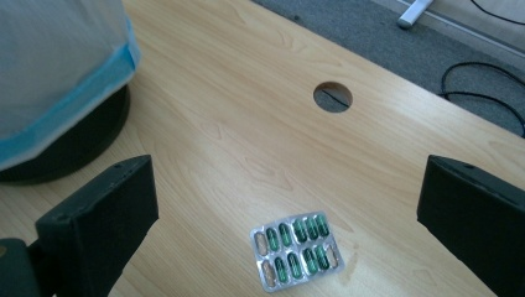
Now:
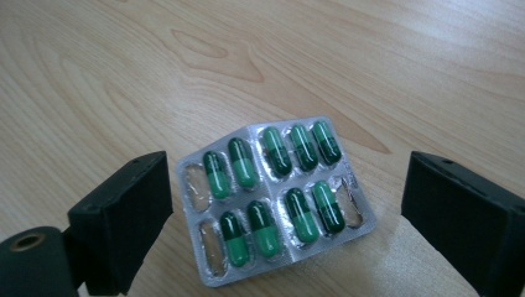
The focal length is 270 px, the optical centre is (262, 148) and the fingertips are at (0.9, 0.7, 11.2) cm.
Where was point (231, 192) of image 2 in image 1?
[279, 248]
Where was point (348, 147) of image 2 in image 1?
[333, 228]
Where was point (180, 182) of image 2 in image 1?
[253, 241]
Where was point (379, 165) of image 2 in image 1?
[347, 238]
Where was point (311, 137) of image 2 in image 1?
[315, 223]
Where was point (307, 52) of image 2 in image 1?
[314, 175]
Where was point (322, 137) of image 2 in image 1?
[321, 223]
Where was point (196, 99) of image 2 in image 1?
[258, 198]
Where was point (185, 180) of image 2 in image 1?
[255, 240]
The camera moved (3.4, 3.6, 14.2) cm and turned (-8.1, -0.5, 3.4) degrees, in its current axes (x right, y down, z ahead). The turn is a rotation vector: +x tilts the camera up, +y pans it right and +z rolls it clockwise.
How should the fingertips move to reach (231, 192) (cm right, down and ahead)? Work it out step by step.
Match in image 1: (279, 248)
Lens distortion: small
Without the rotation = (279, 248) rotated by (8.1, 0.5, -3.4) degrees = (285, 205)
Shift in x = 285 - 231 = 54 px
Pixels from centre = 285 - 262 = 23 px
Depth = (focal length * move right - pixels from centre * move ahead) / shift = (270 * 3.4 - 23 * 14.2) / 54 = (918 - 326.6) / 54 = 591.4 / 54 = 11.0 cm
Right of the camera = (x - centre x) * depth / focal length = (231 - 262) * 11.0 / 270 = -1.3 cm
Down from the camera = (y - centre y) * depth / focal length = (192 - 148) * 11.0 / 270 = 1.8 cm
Offset = (right, down, depth) - fingertips = (-1.3, 1.8, 11.0) - (0.9, 0.7, 11.2) = (-2.2, 1.1, -0.2) cm
Is that point where the fingertips would close? maybe
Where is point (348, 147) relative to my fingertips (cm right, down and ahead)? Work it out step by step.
Match in image 1: (333, 228)
Lens distortion: small
Without the rotation = (333, 228) rotated by (8.1, 0.5, -3.4) degrees = (337, 184)
Shift in y = 184 - 147 = 37 px
Pixels from centre = 184 - 148 = 36 px
Depth = (focal length * move down - pixels from centre * move ahead) / shift = (270 * 3.6 - 36 * 14.2) / 37 = (972 - 511.2) / 37 = 460.8 / 37 = 12.5 cm
Right of the camera = (x - centre x) * depth / focal length = (348 - 262) * 12.5 / 270 = 4.0 cm
Down from the camera = (y - centre y) * depth / focal length = (147 - 148) * 12.5 / 270 = 0.0 cm
Offset = (right, down, depth) - fingertips = (4.0, 0.0, 12.5) - (0.9, 0.7, 11.2) = (3.1, -0.7, 1.3) cm
Is that point where the fingertips would close? maybe
